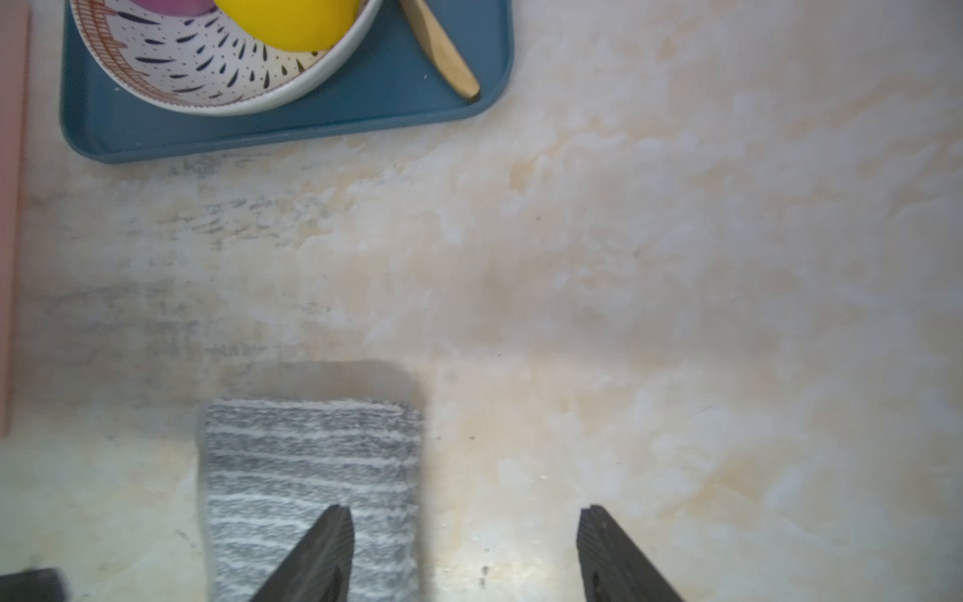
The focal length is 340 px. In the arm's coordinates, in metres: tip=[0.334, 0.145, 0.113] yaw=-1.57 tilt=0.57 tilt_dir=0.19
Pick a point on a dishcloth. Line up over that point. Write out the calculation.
Dishcloth: at (292, 458)
Spot straight below the gripper: (499, 424)
Gap right in the picture ~ -0.116 m
Gap up in the picture ~ -0.018 m
Picture right, in the arm's axes = (cos(yaw), sin(yaw)) = (cos(-1.57), sin(-1.57)) = (0.001, -1.000)
Picture up, in the arm's axes = (-sin(yaw), cos(yaw)) = (1.000, 0.001)
Move = gap right * picture right + gap up * picture up = -0.116 * (0.001, -1.000) + (-0.018) * (1.000, 0.001) = (-0.018, 0.116) m
Goal = tip + move = (0.334, 0.145) + (-0.018, 0.116) = (0.316, 0.261) m
Distance to move = sqrt((-0.018)**2 + 0.116**2) = 0.117 m
Already lined up (within 0.02 m)? 0.117 >= 0.02, so no
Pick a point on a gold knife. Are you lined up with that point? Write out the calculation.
Gold knife: at (439, 48)
Spot straight below the gripper: (499, 424)
Gap right in the picture ~ -0.036 m
Gap up in the picture ~ 0.213 m
Picture right, in the arm's axes = (cos(yaw), sin(yaw)) = (cos(-1.57), sin(-1.57)) = (0.001, -1.000)
Picture up, in the arm's axes = (-sin(yaw), cos(yaw)) = (1.000, 0.001)
Move = gap right * picture right + gap up * picture up = -0.036 * (0.001, -1.000) + 0.213 * (1.000, 0.001) = (0.213, 0.036) m
Goal = tip + move = (0.334, 0.145) + (0.213, 0.036) = (0.547, 0.181) m
Distance to move = sqrt(0.213**2 + 0.036**2) = 0.216 m
Lined up (within 0.02 m)? 0.216 >= 0.02, so no
